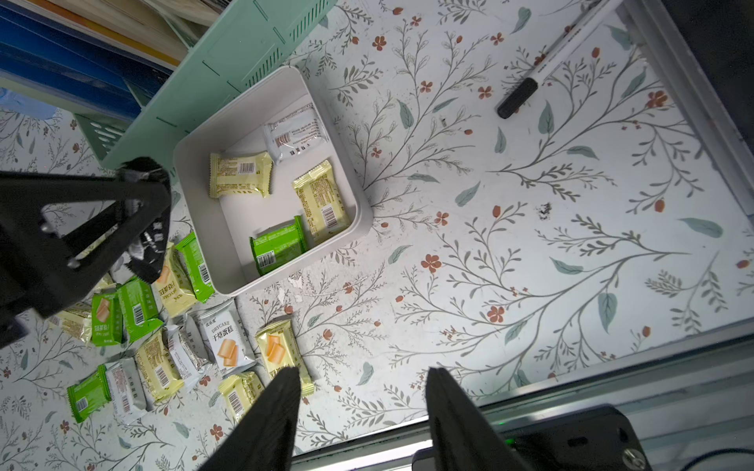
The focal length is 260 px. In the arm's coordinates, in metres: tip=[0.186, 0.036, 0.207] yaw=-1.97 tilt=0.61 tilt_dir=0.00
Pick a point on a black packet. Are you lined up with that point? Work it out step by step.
Black packet: pixel (147, 240)
Going straight down, the gripper lands at: (415, 297)
Gap right in the image ≈ -0.175 m
Gap up in the image ≈ 0.051 m
Image right, in the arm's axes = (cos(yaw), sin(yaw)) = (cos(-1.97), sin(-1.97)) = (-0.389, -0.921)
Image up, in the arm's axes = (-sin(yaw), cos(yaw)) = (0.921, -0.389)
Move = gap right × image right + gap up × image up = -0.175 × (-0.389, -0.921) + 0.051 × (0.921, -0.389) = (0.115, 0.141) m
Target = tip + move = (0.186, 0.036) + (0.115, 0.141) = (0.301, 0.177) m
Length of the move = √(0.115² + 0.141²) = 0.182 m
Lined up (within 0.02 m)? 0.182 ≥ 0.02, so no
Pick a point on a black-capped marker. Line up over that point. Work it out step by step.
Black-capped marker: pixel (518, 97)
Going straight down, the gripper lands at: (415, 297)
Gap right in the image ≈ 0.105 m
Gap up in the image ≈ 0.190 m
Image right, in the arm's axes = (cos(yaw), sin(yaw)) = (cos(-1.97), sin(-1.97)) = (-0.389, -0.921)
Image up, in the arm's axes = (-sin(yaw), cos(yaw)) = (0.921, -0.389)
Move = gap right × image right + gap up × image up = 0.105 × (-0.389, -0.921) + 0.190 × (0.921, -0.389) = (0.134, -0.171) m
Target = tip + move = (0.186, 0.036) + (0.134, -0.171) = (0.320, -0.135) m
Length of the move = √(0.134² + (-0.171)²) = 0.217 m
Lined up before the move (within 0.02 m)? 0.217 ≥ 0.02, so no
